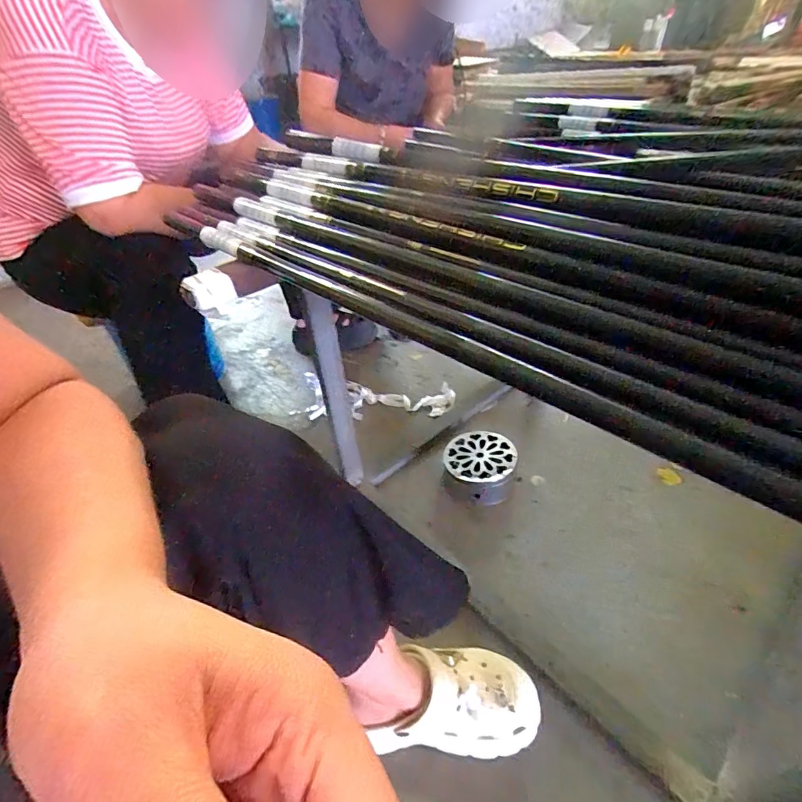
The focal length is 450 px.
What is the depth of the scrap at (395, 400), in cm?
107.4
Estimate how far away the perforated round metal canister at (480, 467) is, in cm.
85.6
